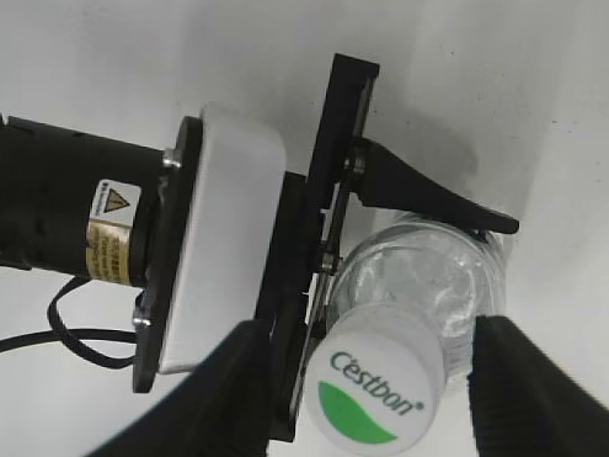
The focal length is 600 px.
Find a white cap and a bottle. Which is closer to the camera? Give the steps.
White cap: at (374, 376), depth ~ 13.1 cm
Bottle: at (410, 290), depth ~ 19.7 cm
Depths: 13.1 < 19.7
Closer to the camera: white cap
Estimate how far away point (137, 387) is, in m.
0.166
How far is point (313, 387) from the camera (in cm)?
13.5
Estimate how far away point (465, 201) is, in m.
0.239
